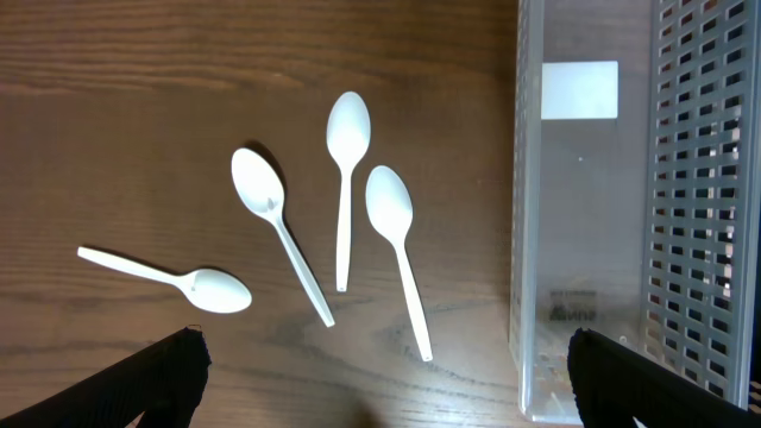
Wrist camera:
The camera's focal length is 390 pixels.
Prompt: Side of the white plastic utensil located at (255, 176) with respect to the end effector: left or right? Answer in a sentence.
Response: Compared with the jaws, the white plastic utensil located at (255, 176) is off to the left.

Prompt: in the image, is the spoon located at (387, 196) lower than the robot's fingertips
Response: No.

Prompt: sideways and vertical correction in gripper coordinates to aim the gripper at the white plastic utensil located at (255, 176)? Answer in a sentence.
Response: The alignment correction needed for the white plastic utensil located at (255, 176) in the end effector's frame is 107 mm left and 42 mm down.

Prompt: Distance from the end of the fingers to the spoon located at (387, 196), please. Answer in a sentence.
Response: Measured from the fingertips, the spoon located at (387, 196) is 234 mm away.

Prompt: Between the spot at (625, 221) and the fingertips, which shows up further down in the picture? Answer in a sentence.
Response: In the picture, the fingertips appear further down.

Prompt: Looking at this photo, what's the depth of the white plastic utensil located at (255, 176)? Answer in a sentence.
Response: Looking through the camera, the white plastic utensil located at (255, 176) is about 324 mm away.

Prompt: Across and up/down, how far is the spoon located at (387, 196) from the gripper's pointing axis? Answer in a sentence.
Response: In the gripper's frame, pointing the fingers straight at the spoon located at (387, 196) calls for a shift of 3 mm right and 57 mm down.

